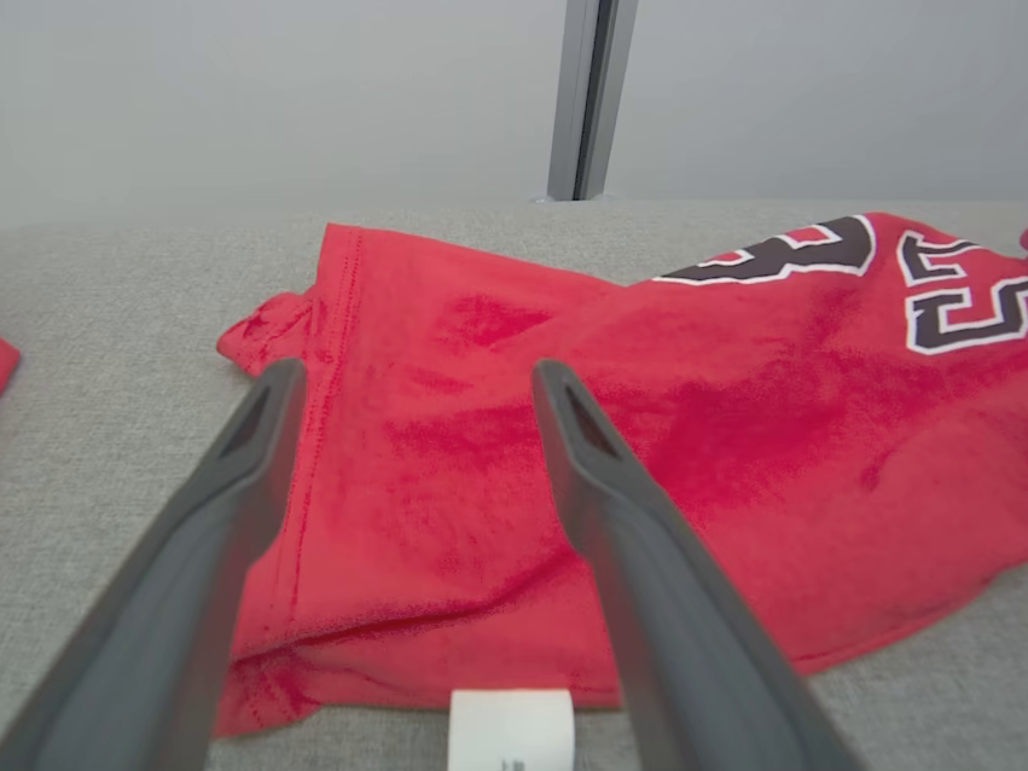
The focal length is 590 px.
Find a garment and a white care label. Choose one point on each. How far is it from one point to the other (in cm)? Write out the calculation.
Garment: pixel (887, 393), depth ≈ 18.5 cm
White care label: pixel (511, 725), depth ≈ 12.4 cm
Gap in the image plane ≈ 14.4 cm
Depth gap = 18.5 - 12.4 = 6.1 cm
Total distance = √(gap in the image plane² + depth gap²) = √(14.4² + 6.1²) = 15.6 cm
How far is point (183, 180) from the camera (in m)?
0.655
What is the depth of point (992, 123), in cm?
60.0
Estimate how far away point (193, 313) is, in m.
0.274
